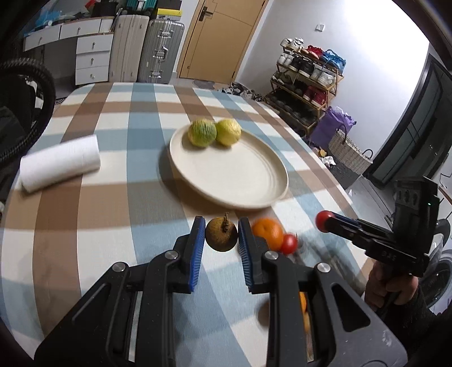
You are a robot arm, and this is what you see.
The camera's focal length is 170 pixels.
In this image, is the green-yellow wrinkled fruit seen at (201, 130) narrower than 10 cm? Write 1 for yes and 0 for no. 1
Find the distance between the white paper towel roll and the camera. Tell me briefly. It's about 15.9 cm away.
